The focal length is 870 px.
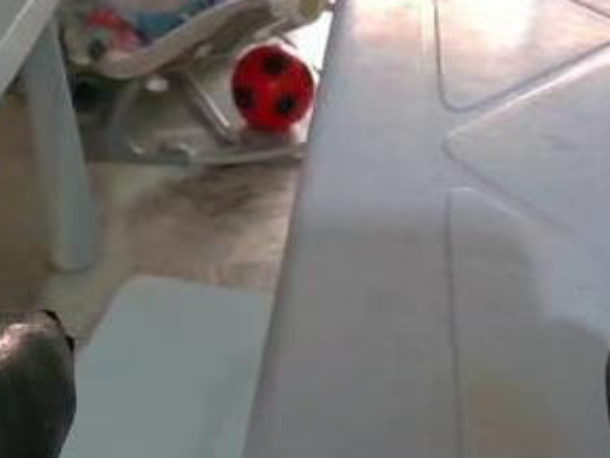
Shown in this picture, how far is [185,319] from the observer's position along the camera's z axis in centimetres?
83.3

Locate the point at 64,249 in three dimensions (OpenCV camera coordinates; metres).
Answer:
(-0.341, 0.029, 1.209)

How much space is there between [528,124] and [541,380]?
0.306 feet

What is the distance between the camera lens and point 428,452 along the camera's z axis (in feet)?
0.433

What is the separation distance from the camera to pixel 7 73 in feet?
2.923

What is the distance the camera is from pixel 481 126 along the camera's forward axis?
0.220 m

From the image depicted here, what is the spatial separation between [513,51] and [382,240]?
10.3 cm

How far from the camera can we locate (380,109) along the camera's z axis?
0.225 meters

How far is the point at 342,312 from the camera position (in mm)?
158

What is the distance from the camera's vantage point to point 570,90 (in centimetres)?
24.0

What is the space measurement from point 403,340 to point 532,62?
12.8 cm

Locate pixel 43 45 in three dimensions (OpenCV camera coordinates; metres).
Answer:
(-0.315, -0.219, 1.046)

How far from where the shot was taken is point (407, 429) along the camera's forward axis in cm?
13.6

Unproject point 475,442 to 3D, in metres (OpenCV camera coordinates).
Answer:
(0.027, 0.034, 0.134)

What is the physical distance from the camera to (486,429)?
0.449 feet

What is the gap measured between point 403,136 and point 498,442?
97 mm

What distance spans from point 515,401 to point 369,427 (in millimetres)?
26
